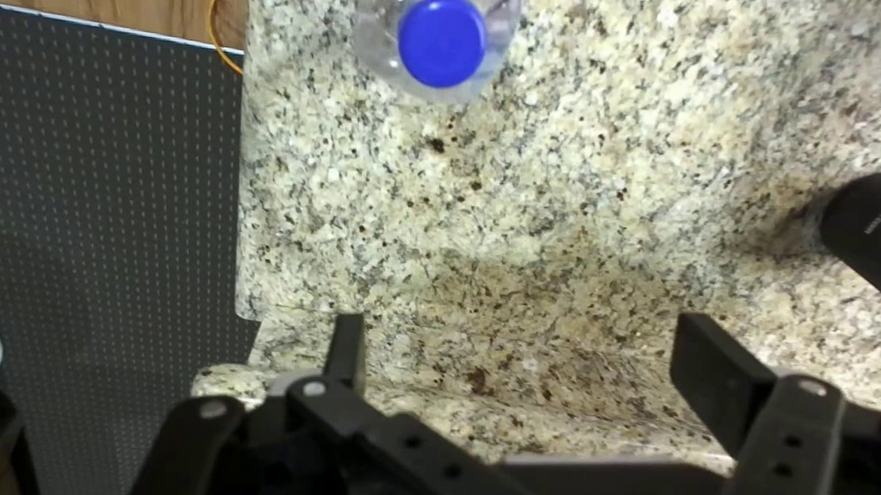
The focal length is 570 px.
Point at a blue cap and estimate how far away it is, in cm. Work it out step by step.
Pixel: (442, 25)
Edges: (398, 43), (486, 43)
Size in the image = 486 - 398 = 88 px
Physical size ≈ 2.9 cm
Depth = focal length * physical size / size in the image = 570 * 2.9 / 88 = 18.8 cm
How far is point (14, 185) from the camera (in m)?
1.311
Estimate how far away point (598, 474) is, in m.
0.094
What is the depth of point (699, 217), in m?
0.428
